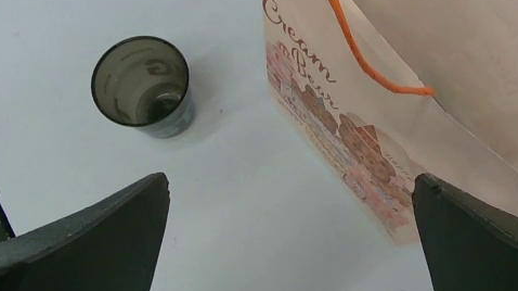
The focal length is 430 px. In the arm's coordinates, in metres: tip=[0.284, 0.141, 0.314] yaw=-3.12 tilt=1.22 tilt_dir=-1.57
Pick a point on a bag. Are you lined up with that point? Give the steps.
Bag: at (463, 58)
Going straight down, the gripper lands at: (282, 245)
Offset right in the picture ≈ 0.149 m
Offset up in the picture ≈ 0.140 m
Picture right, in the arm's axes = (cos(yaw), sin(yaw)) = (cos(-3.12), sin(-3.12)) = (-1.000, -0.022)
Picture up, in the arm's axes = (-sin(yaw), cos(yaw)) = (0.022, -1.000)
Move = offset right × picture right + offset up × picture up = 0.149 × (-1.000, -0.022) + 0.140 × (0.022, -1.000) = (-0.146, -0.143) m
New position = tip + move = (0.284, 0.141) + (-0.146, -0.143) = (0.138, -0.002) m
Length of the move = √((-0.146)² + (-0.143)²) = 0.204 m
Lined up (within 0.02 m)? 0.204 ≥ 0.02, so no
